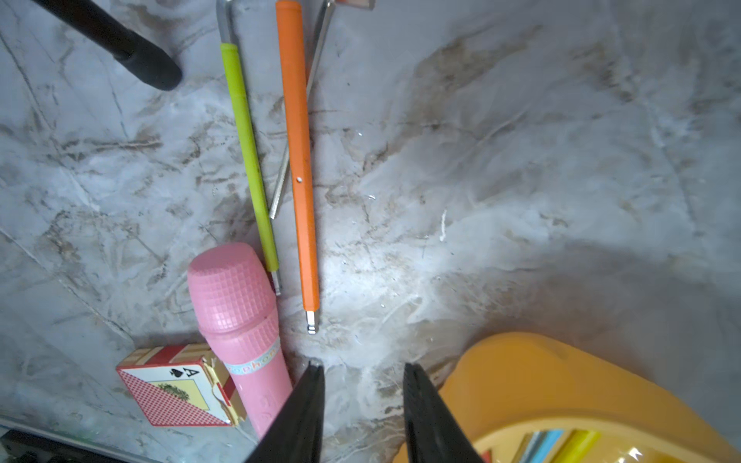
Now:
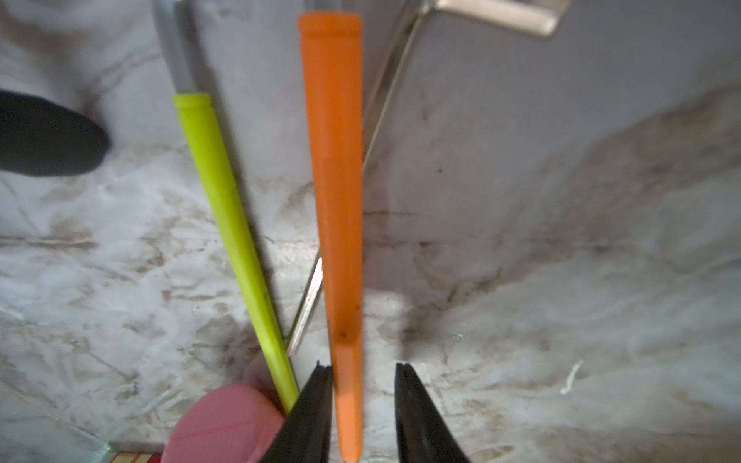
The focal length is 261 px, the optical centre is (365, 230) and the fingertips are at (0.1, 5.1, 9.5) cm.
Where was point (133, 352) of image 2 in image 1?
[168, 234]
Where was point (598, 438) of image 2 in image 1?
[472, 281]
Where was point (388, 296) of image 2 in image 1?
[329, 169]
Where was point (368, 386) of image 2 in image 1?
[322, 247]
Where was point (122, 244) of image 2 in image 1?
[177, 142]
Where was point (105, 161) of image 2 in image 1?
[177, 88]
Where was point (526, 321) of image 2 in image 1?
[408, 181]
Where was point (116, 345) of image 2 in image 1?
[157, 229]
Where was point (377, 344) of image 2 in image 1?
[326, 209]
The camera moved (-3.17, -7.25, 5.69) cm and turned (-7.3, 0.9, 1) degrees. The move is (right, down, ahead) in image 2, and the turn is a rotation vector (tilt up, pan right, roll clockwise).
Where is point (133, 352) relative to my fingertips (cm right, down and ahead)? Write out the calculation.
Same point in image 1: (168, 234)
Lens distortion: small
Corrected for the turn = (168, 234) rotated by (7.3, -0.9, -1) degrees = (160, 204)
Disparity in y = 204 - 352 = -148 px
Pixels from centre = 204 - 230 = -26 px
Depth = (focal length * move down - pixels from centre * move ahead) / disparity = (261 * (-7.25) - (-26) * 5.69) / (-148) = (-1892.25 - (-147.94)) / (-148) = -1744.31 / (-148) = 11.8 cm
Right of the camera: about -10.5 cm
Down from the camera: about 5.2 cm
From the fingertips = (right, down, depth) - fingertips = (-10.5, 5.2, 11.8) - (0.1, 5.1, 9.5) = (-10.6, 0.1, 2.3) cm
Between the fingers? no
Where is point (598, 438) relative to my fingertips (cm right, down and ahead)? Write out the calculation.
Same point in image 1: (472, 281)
Lens distortion: small
Corrected for the turn = (472, 281) rotated by (7.3, -0.9, -1) degrees = (466, 245)
Disparity in y = 245 - 438 = -193 px
Pixels from centre = 245 - 230 = 15 px
Depth = (focal length * move down - pixels from centre * move ahead) / disparity = (261 * (-7.25) - 15 * 5.69) / (-193) = (-1892.25 - 85.35) / (-193) = -1977.6 / (-193) = 10.2 cm
Right of the camera: about 9.1 cm
Down from the camera: about 7.6 cm
From the fingertips = (right, down, depth) - fingertips = (9.1, 7.6, 10.2) - (0.1, 5.1, 9.5) = (9.0, 2.5, 0.7) cm
Between the fingers? no
